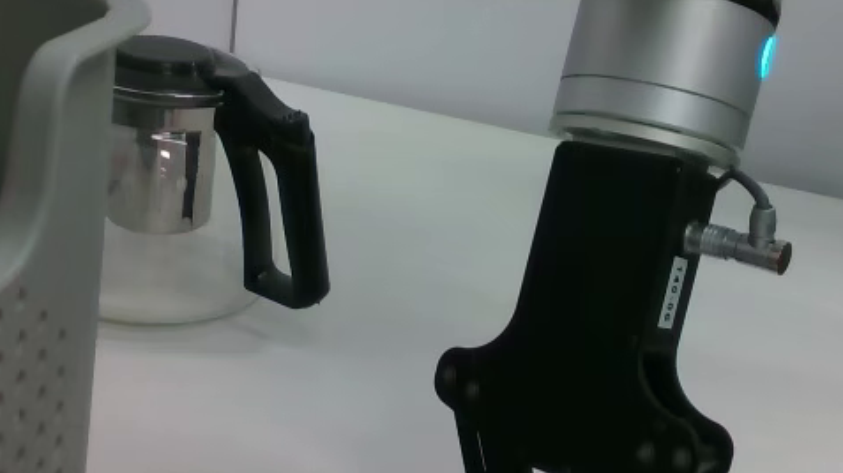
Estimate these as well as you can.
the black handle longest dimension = 11.1 centimetres.
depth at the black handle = 47.7 centimetres.
